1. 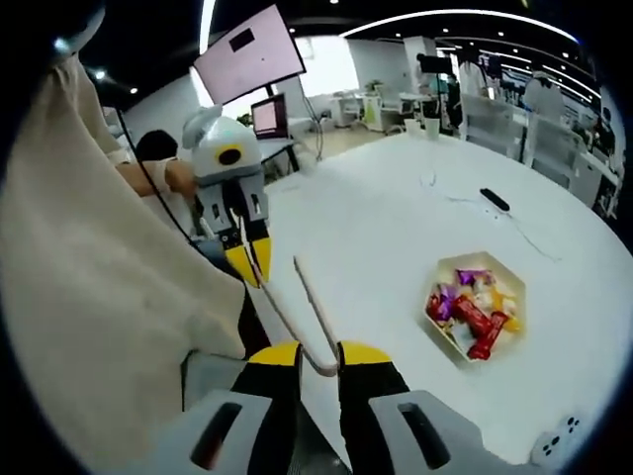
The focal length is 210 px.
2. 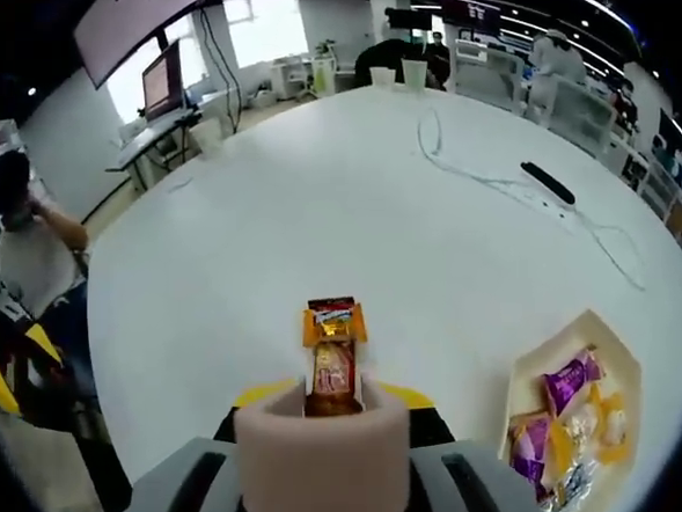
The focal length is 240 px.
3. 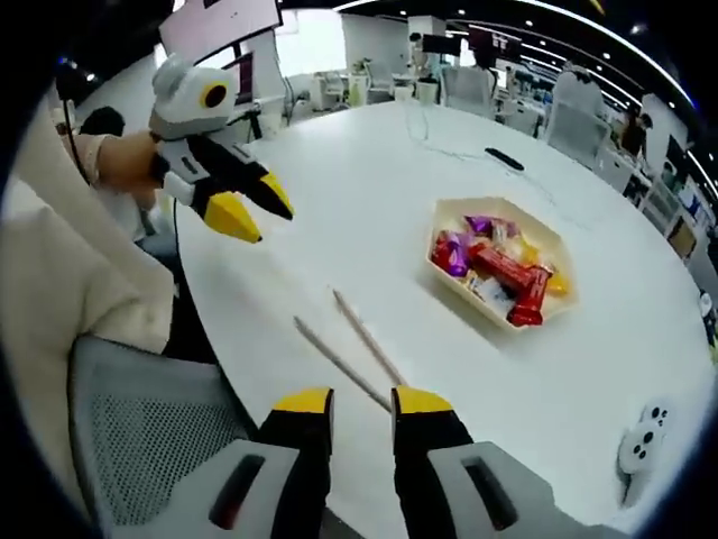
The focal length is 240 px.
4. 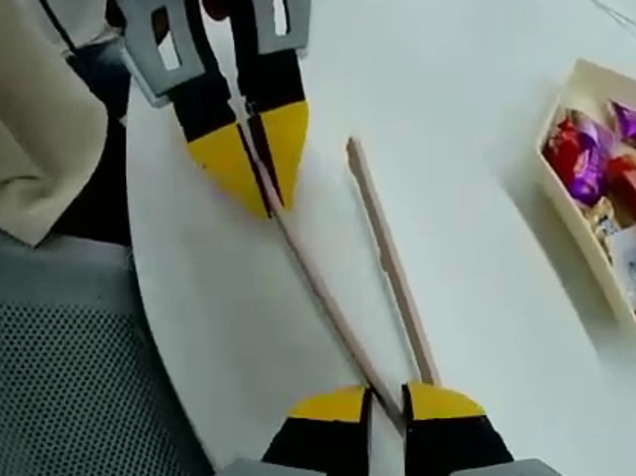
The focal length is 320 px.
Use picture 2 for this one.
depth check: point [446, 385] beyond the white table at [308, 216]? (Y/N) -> N.
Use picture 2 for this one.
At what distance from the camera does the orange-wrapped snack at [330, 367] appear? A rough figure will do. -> Roughly 0.14 metres.
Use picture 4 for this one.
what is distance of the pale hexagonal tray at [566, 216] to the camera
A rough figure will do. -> 0.13 metres.
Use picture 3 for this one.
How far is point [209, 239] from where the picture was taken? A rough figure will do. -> The camera is 0.33 metres from point [209, 239].
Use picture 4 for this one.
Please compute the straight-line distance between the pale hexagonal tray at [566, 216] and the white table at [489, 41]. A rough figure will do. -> I get 0.17 metres.
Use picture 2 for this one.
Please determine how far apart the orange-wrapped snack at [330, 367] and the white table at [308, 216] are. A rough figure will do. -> Estimated: 0.19 metres.
